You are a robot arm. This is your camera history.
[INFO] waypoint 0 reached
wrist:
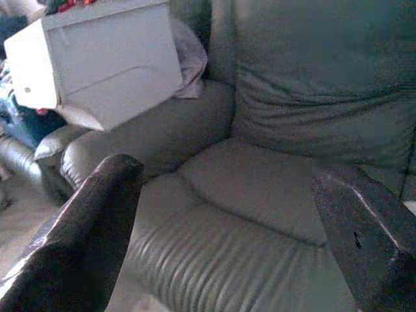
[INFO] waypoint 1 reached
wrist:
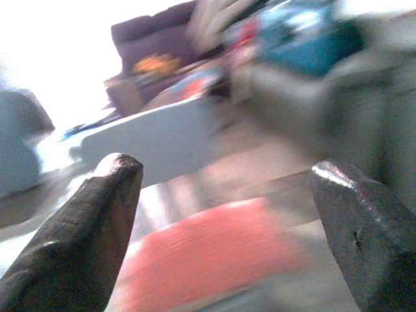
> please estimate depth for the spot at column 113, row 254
Approximately 7.2cm
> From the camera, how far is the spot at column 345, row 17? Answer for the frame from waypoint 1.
Approximately 84.9cm
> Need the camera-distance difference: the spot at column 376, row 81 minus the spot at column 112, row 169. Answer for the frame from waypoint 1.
Approximately 74.0cm
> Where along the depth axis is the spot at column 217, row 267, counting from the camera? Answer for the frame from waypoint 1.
Approximately 61.7cm
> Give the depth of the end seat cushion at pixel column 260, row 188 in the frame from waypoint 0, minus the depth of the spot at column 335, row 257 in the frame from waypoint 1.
54.7cm
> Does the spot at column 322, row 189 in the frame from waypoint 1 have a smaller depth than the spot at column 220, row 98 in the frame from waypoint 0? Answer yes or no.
Yes
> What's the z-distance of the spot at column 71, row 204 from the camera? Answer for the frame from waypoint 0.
Approximately 6.5cm
